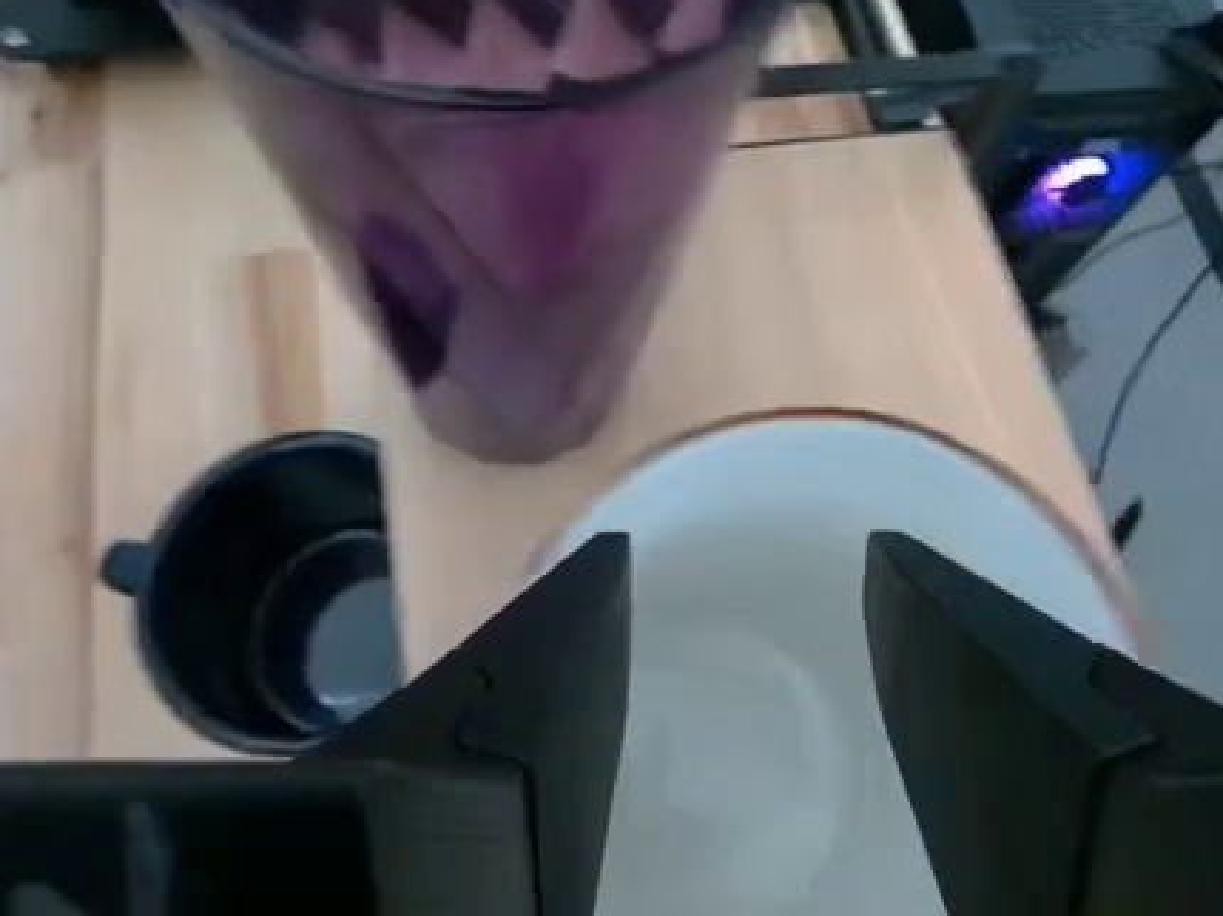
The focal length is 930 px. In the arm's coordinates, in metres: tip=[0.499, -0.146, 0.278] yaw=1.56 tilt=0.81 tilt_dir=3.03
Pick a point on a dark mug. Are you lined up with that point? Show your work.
Dark mug: pixel (257, 584)
Going straight down, the gripper lands at: (626, 763)
Offset right in the image ≈ -0.144 m
Offset up in the image ≈ 0.059 m
Image right, in the arm's axes = (cos(yaw), sin(yaw)) = (cos(1.56), sin(1.56)) = (0.011, 1.000)
Image up, in the arm's axes = (-sin(yaw), cos(yaw)) = (-1.000, 0.011)
Move = offset right × image right + offset up × image up = -0.144 × (0.011, 1.000) + 0.059 × (-1.000, 0.011) = (-0.061, -0.143) m
Goal = tip + move = (0.499, -0.146) + (-0.061, -0.143) = (0.438, -0.289) m
Length of the move = √((-0.061)² + (-0.143)²) = 0.155 m
Lined up (within 0.02 m)? 0.155 ≥ 0.02, so no
